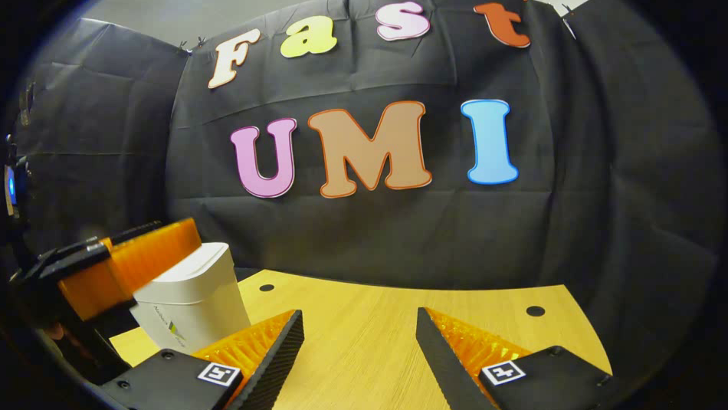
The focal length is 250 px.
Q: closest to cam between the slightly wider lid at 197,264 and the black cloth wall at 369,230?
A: The slightly wider lid.
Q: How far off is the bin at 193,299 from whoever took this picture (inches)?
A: 10.0 in.
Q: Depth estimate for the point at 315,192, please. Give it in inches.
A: 33.0 in.
